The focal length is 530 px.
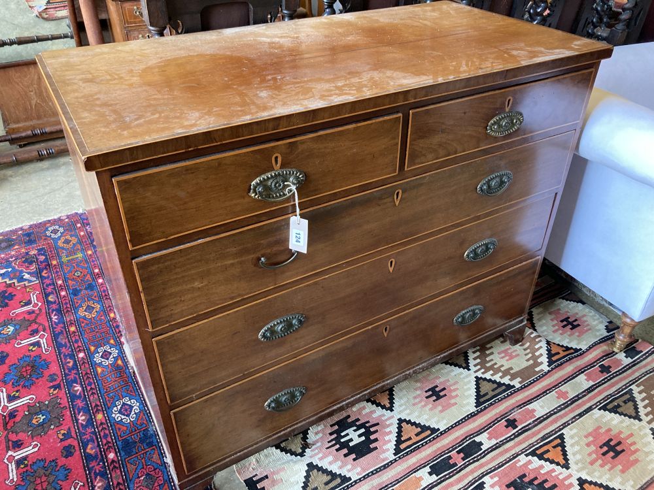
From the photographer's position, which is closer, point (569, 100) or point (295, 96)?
point (295, 96)

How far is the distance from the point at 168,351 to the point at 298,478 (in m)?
0.58

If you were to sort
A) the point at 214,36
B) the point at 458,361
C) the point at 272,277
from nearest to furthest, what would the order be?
the point at 272,277 < the point at 214,36 < the point at 458,361

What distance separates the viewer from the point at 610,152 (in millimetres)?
1387

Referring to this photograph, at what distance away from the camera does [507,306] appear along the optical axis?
5.26 feet

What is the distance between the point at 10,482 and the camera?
51.8 inches

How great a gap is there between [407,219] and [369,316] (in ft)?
0.86

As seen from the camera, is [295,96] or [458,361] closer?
[295,96]

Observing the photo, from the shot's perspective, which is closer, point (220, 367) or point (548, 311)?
point (220, 367)

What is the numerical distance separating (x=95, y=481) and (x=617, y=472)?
1336 mm

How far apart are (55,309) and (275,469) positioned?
3.31 ft

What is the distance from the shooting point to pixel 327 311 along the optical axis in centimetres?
119

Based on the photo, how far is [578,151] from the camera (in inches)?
57.5

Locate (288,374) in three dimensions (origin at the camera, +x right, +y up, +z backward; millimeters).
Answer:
(-88, -297, -1214)

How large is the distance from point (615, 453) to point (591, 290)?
2.09 feet

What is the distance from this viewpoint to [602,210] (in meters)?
1.60

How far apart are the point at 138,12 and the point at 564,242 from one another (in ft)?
7.39

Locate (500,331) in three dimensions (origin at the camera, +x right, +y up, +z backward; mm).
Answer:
(545, -272, -1653)

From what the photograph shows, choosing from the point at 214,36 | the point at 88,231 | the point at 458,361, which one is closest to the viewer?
the point at 214,36

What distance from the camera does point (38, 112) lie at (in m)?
2.82

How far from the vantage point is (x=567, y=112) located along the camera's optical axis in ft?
4.19

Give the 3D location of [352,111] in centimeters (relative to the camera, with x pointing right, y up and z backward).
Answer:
(5, 24, -95)

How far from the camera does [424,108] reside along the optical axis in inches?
41.1
